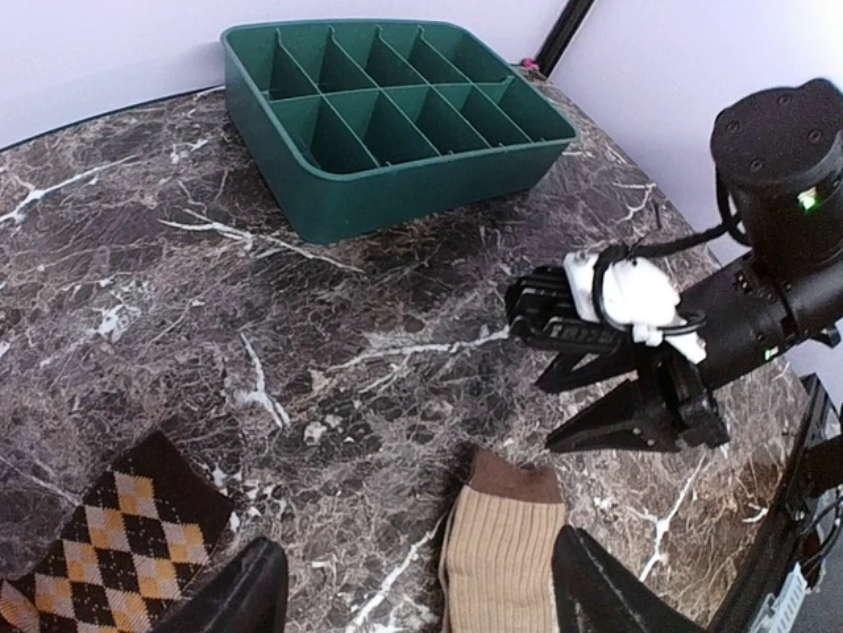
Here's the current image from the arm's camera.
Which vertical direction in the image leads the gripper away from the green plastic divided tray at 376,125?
down

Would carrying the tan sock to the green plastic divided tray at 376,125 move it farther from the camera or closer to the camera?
farther

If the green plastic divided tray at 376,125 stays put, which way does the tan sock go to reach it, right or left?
left

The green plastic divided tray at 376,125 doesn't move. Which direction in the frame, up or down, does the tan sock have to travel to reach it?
up

